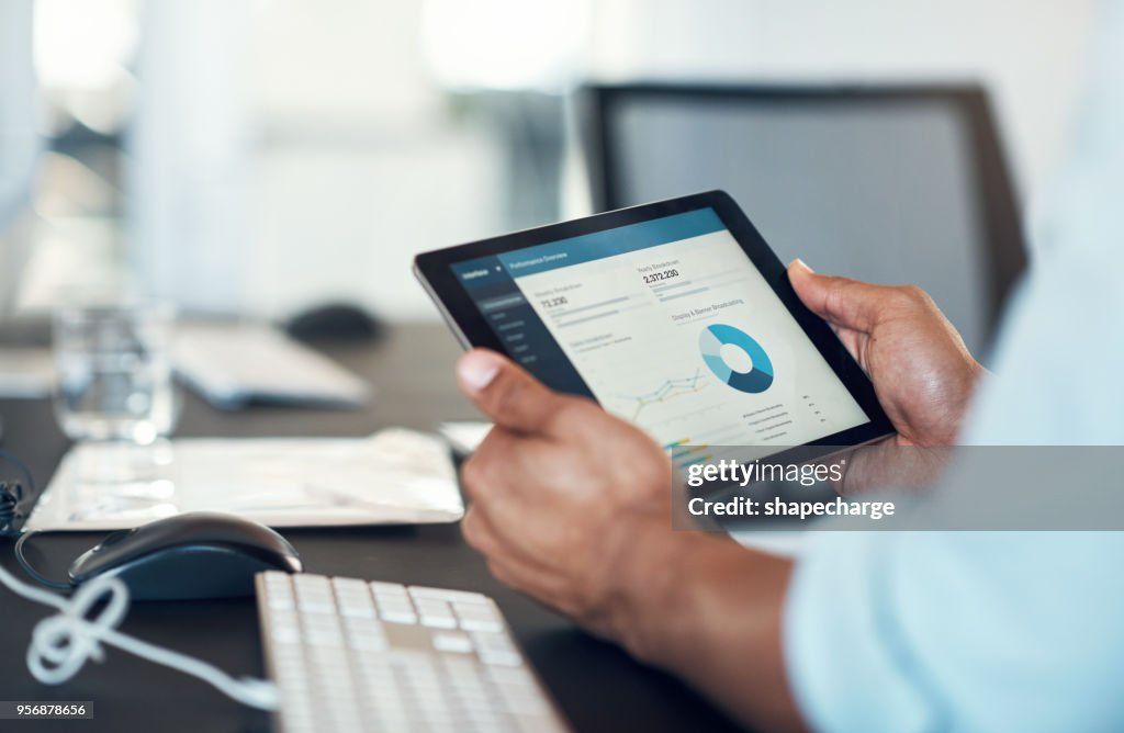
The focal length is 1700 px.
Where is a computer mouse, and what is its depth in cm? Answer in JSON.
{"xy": [188, 556], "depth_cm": 80.9}
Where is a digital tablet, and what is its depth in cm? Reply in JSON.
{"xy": [661, 326], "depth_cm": 88.5}
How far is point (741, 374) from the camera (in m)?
0.897
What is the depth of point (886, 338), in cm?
99.1
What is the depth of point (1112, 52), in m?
0.664
